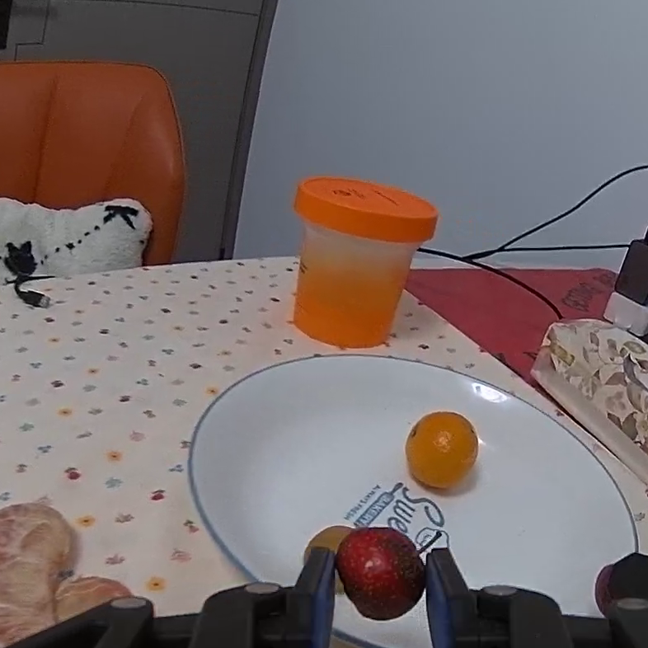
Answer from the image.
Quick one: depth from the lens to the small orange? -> 30.4cm.
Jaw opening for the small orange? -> 3.7cm.
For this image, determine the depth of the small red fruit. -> 13.8cm.
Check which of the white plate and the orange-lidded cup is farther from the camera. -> The orange-lidded cup.
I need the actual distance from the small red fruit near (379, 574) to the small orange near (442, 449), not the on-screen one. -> 17.0cm.
